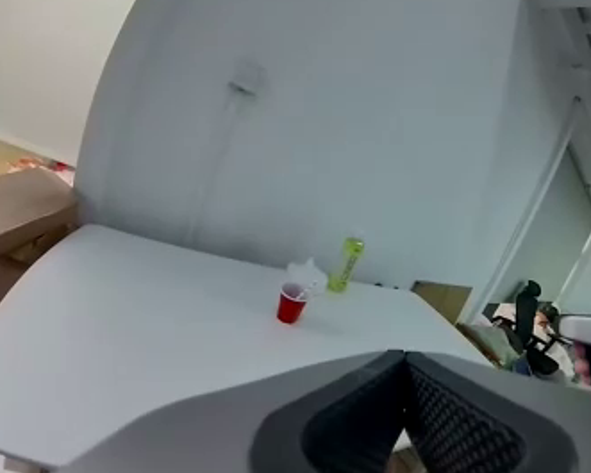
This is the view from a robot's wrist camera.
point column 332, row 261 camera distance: 1066mm
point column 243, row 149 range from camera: 801mm
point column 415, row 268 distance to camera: 1255mm
